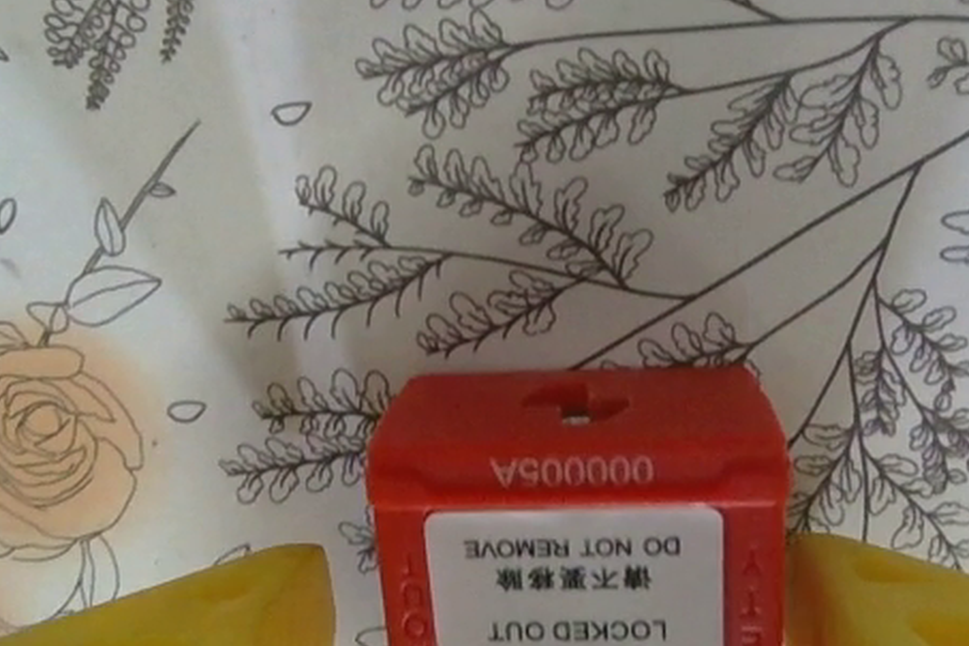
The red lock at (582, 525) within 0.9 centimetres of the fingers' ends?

Nope

